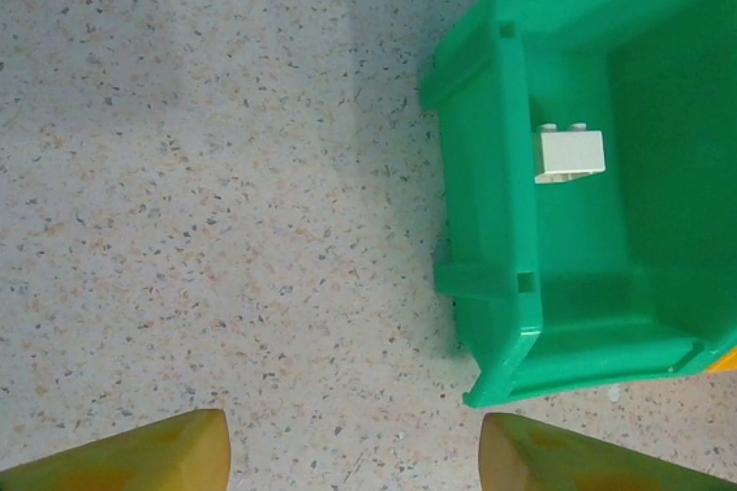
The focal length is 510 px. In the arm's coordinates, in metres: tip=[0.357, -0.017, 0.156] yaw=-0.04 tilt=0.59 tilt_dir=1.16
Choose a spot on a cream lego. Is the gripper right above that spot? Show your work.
Cream lego: at (568, 154)
Where the gripper would land: (282, 349)
Gap right in the picture ≈ 0.126 m
Gap up in the picture ≈ 0.089 m
Picture right, in the arm's axes = (cos(yaw), sin(yaw)) = (cos(-0.04), sin(-0.04)) = (0.999, -0.040)
Picture up, in the arm's axes = (-sin(yaw), cos(yaw)) = (0.040, 0.999)
Move = gap right × picture right + gap up × picture up = 0.126 × (0.999, -0.040) + 0.089 × (0.040, 0.999) = (0.129, 0.084) m
Target = tip + move = (0.357, -0.017) + (0.129, 0.084) = (0.486, 0.067) m
Distance to move = √(0.129² + 0.084²) = 0.154 m
Lined up (within 0.02 m)? 0.154 ≥ 0.02, so no
